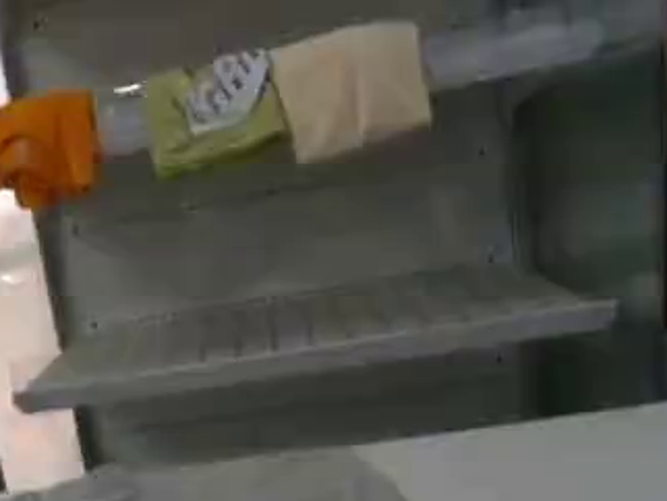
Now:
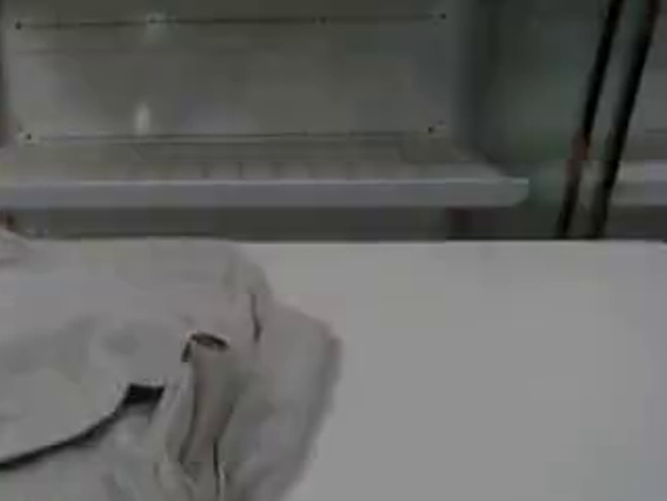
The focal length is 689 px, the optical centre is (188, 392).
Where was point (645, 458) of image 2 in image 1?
out of view
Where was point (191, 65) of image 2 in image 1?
[242, 237]
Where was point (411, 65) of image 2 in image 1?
[458, 202]
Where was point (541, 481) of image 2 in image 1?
out of view
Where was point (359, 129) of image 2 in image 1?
[417, 269]
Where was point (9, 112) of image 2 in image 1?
[74, 307]
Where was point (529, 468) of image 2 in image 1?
out of view
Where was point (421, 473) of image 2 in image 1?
out of view
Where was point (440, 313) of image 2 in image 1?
out of view
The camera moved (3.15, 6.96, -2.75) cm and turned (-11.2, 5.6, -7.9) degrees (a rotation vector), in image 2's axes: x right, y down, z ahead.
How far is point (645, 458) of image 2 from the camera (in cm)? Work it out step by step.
In image 1: out of view, so can't triangulate
Depth by eye ≈ 26.4 cm
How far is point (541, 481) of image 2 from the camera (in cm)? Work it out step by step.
In image 1: out of view, so can't triangulate
Depth by eye ≈ 25.2 cm
